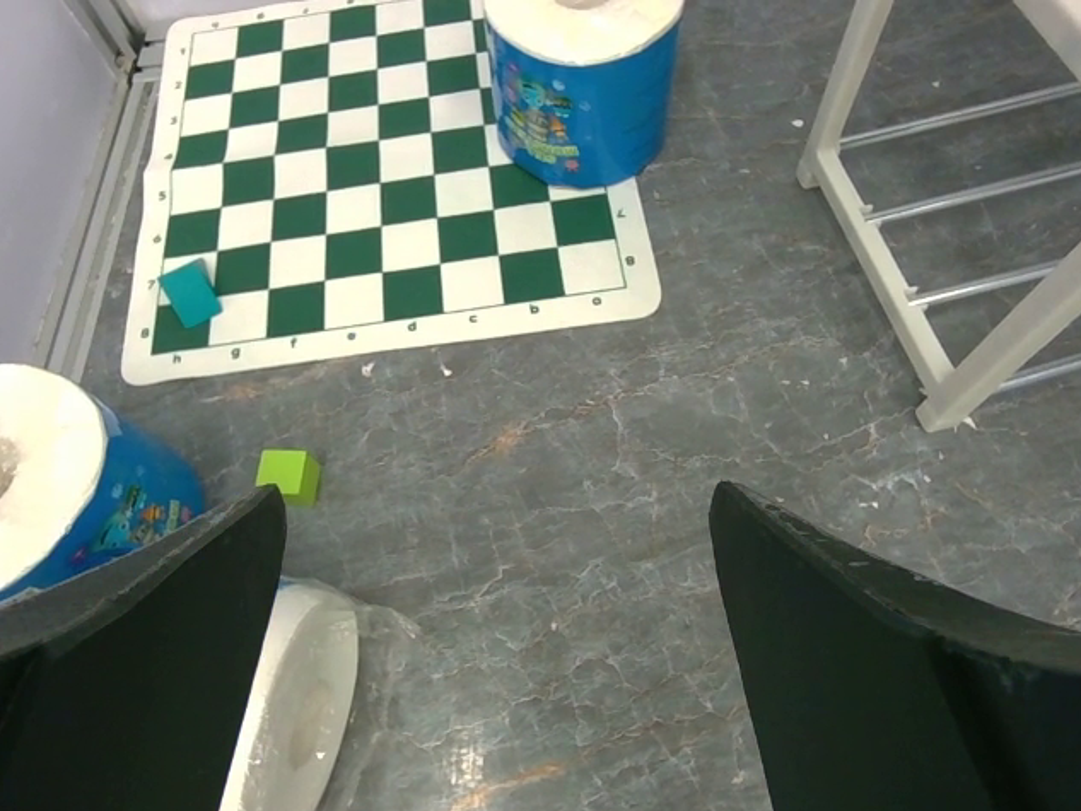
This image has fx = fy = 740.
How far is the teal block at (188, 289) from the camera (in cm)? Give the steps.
Real size ≈ 3.8 cm
Edges: (179, 267), (203, 325)
Apparent size = √((203 − 179)² + (325 − 267)²) = 63 px
Depth = focal length × real size ÷ apparent size = 740 × 3.8 ÷ 63 = 44.6 cm
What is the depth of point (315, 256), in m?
0.48
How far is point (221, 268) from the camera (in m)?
0.48
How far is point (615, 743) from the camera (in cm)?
34.3
